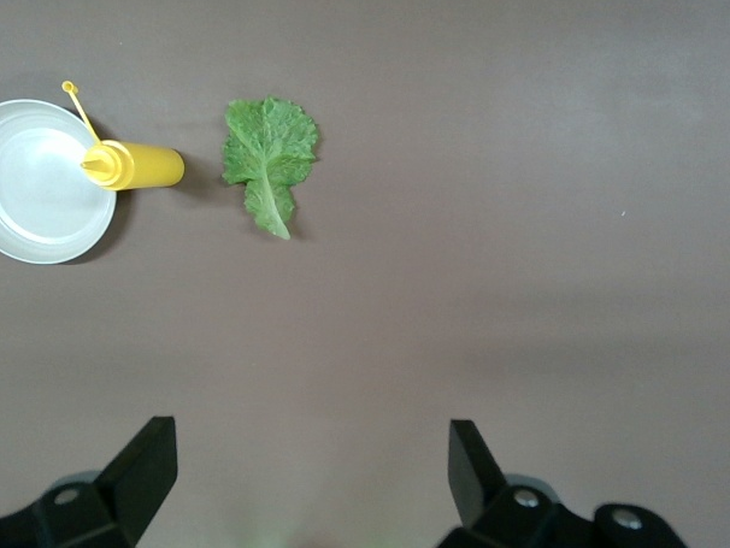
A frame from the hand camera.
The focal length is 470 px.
If a text caption were centered exactly between the yellow squeeze bottle at pixel (140, 165) and the lettuce leaf at pixel (269, 157), on which side of the caption would the yellow squeeze bottle at pixel (140, 165) be: right or left? Answer in JSON. -> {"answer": "left"}
After a top-bottom mirror of this image, would the yellow squeeze bottle at pixel (140, 165) sit in the right or left half? Answer in JSON. -> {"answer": "left"}
